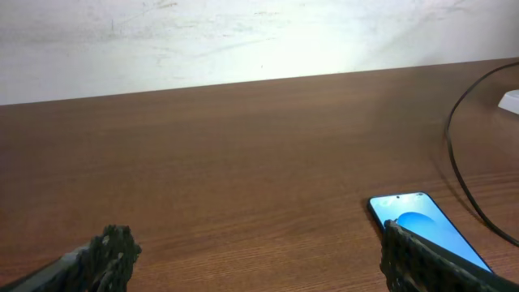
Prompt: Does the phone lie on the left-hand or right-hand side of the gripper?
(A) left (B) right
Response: B

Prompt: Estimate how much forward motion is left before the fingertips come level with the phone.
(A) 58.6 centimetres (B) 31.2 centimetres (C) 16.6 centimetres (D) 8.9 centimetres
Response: C

